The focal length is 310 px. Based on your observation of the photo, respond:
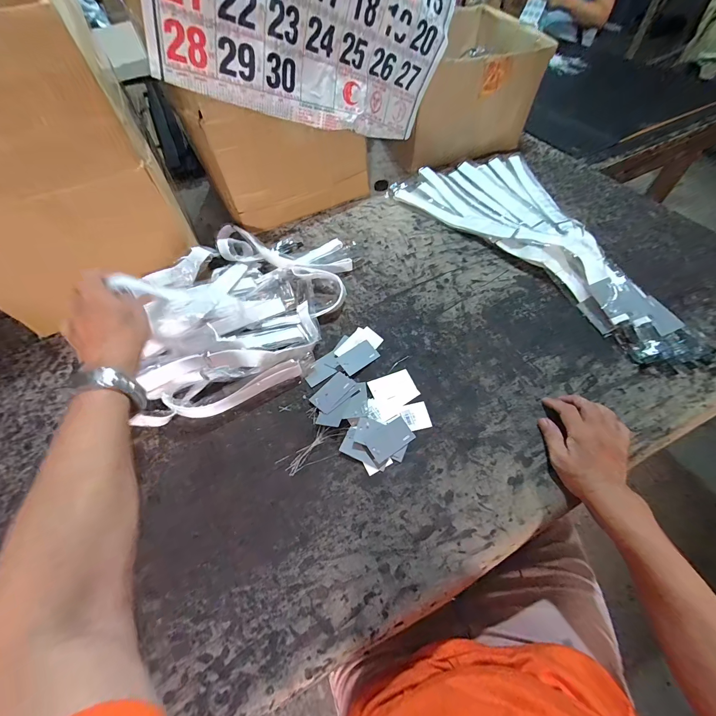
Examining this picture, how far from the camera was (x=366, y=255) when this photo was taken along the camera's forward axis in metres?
0.71

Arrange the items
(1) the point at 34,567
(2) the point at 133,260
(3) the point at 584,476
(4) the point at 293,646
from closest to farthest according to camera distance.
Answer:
1. (1) the point at 34,567
2. (4) the point at 293,646
3. (3) the point at 584,476
4. (2) the point at 133,260

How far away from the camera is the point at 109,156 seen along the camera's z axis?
0.56 m

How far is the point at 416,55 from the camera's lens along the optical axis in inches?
25.75

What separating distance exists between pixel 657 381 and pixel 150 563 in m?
0.80

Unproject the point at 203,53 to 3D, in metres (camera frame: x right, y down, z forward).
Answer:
(-0.242, -0.477, 0.493)

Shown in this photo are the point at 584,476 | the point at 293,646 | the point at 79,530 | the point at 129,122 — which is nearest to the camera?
the point at 79,530

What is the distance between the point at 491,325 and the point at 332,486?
0.40 meters

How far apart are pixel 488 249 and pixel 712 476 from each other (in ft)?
4.57

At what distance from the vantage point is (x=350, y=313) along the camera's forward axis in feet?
2.03

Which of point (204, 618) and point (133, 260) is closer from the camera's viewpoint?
point (204, 618)

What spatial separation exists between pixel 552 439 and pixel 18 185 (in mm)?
906

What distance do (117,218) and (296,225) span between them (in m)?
0.36

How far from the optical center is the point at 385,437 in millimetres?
472

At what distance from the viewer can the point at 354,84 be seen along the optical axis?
628 mm

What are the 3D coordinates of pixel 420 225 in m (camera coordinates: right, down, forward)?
(0.150, -0.318, 0.754)

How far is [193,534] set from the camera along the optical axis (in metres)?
0.42

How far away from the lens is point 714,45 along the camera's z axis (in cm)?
157.5

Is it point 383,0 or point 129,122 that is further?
point 383,0

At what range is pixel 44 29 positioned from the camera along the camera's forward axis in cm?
43.9

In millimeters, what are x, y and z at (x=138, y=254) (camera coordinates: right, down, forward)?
(-454, -215, 653)

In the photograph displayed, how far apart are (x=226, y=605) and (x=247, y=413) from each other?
24.6 centimetres

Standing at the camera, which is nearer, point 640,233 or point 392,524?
point 392,524
